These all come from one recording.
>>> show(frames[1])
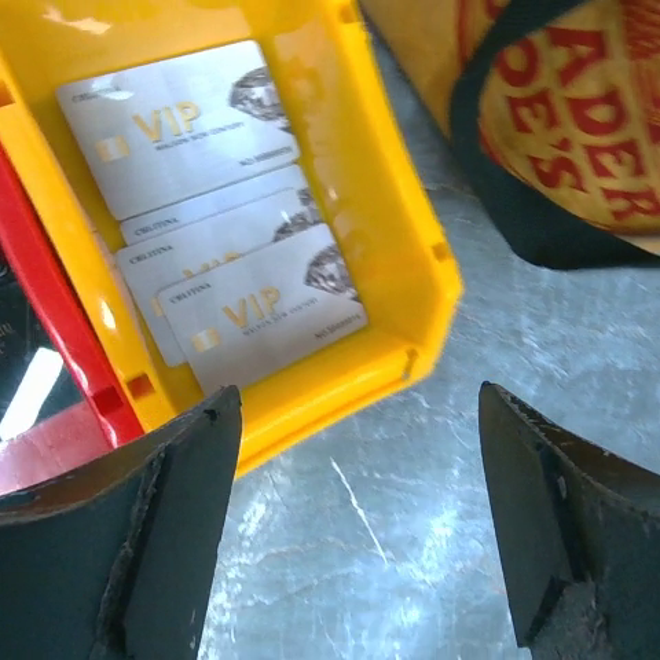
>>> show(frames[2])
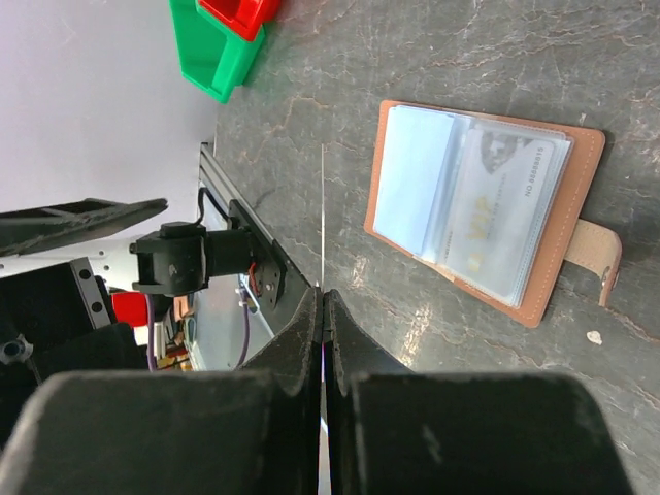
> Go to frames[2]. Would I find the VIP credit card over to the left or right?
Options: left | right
right
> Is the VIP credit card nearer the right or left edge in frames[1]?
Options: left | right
left
